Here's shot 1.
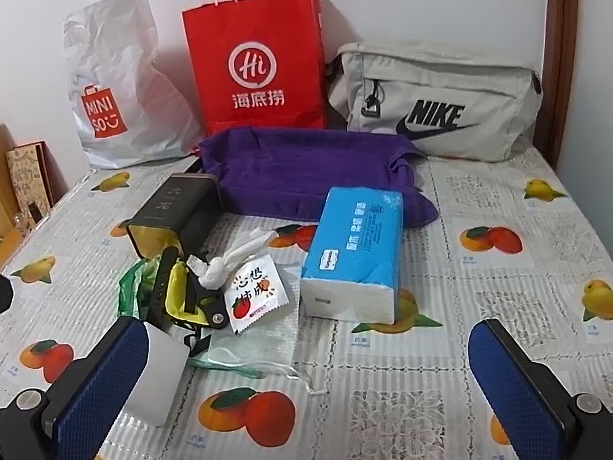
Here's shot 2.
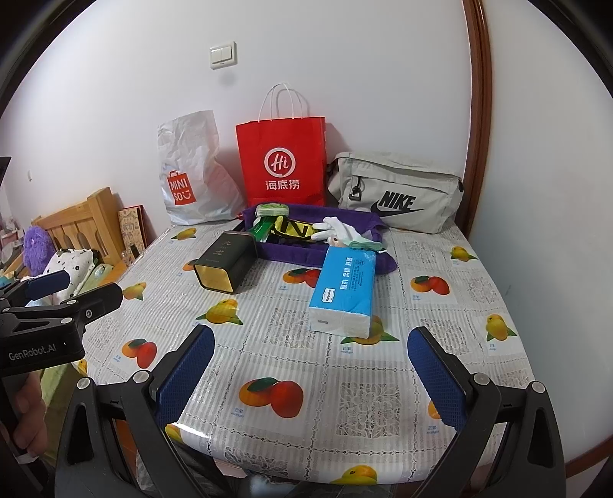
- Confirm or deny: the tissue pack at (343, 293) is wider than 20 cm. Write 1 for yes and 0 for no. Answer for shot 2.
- 0
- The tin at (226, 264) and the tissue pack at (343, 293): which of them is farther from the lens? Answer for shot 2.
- the tin
